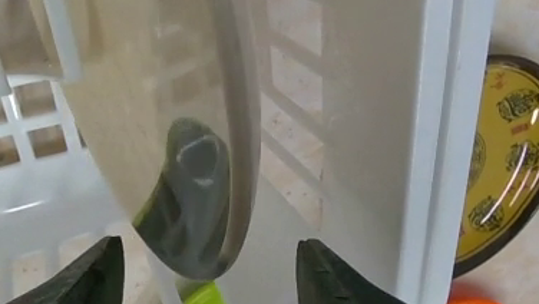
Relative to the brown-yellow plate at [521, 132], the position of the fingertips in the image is lower.
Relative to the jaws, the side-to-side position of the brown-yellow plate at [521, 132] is 18.1 centimetres right.
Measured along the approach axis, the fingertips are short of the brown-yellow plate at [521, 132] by 15.3 centimetres.
